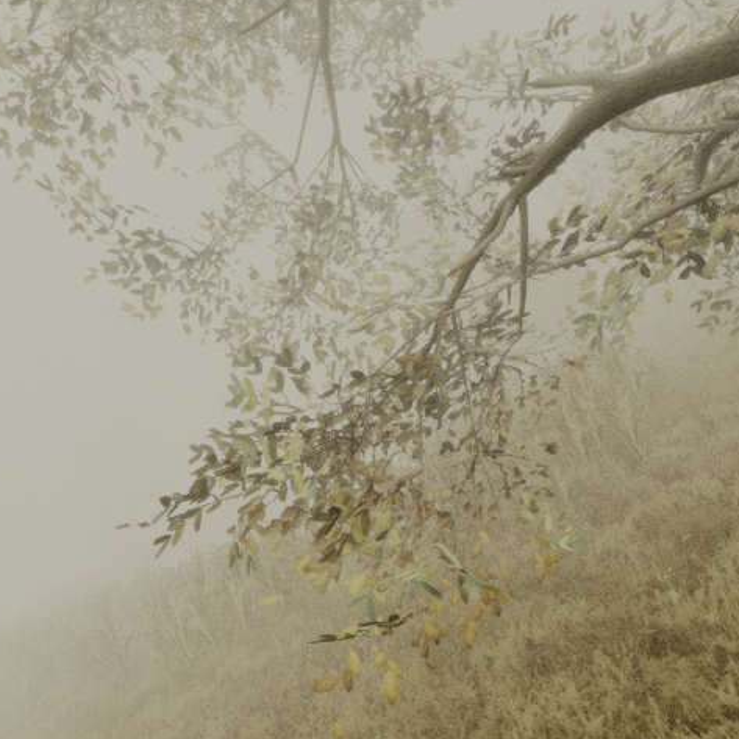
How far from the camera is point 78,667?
12043 mm

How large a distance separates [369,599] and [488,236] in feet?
9.71

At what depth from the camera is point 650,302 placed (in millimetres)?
27229

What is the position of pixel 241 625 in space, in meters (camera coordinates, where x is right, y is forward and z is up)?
(-2.25, 8.74, -4.43)

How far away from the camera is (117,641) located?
34.6 ft

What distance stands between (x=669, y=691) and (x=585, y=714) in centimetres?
59

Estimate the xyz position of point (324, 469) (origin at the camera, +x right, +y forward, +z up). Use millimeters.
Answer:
(-390, 4211, -832)

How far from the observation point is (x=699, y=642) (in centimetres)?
423

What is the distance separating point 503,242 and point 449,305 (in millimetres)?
1625

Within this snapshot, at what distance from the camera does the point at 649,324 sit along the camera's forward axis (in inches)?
775

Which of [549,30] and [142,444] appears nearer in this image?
[549,30]

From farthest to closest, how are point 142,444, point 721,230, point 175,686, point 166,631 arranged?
point 142,444
point 166,631
point 175,686
point 721,230

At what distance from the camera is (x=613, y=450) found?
8.51m

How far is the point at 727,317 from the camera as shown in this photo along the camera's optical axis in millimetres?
14362

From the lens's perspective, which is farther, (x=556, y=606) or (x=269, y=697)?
(x=269, y=697)

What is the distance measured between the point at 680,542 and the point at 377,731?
141 inches

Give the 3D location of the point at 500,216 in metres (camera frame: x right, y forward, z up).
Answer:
(1.01, 3.91, 1.20)

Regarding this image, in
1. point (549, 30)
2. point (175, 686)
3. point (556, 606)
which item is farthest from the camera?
point (175, 686)

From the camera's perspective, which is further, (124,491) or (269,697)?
(124,491)

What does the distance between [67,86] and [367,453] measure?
29401 millimetres

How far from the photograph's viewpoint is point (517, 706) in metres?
4.12
